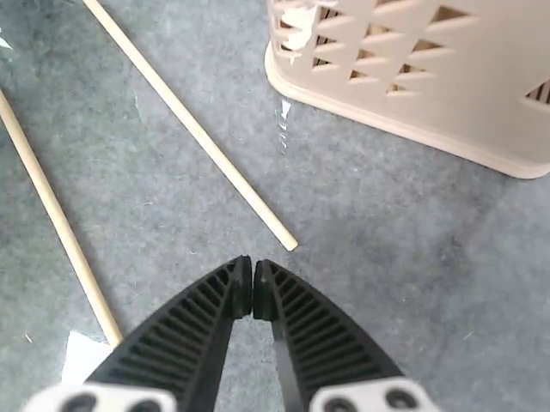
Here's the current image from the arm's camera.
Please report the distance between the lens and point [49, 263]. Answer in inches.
7.1 inches
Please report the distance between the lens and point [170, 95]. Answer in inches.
7.5 inches
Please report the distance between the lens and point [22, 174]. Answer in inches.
7.3 inches
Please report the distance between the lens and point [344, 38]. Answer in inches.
5.2 inches
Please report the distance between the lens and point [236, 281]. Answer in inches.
4.5 inches
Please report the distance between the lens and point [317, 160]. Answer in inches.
7.3 inches
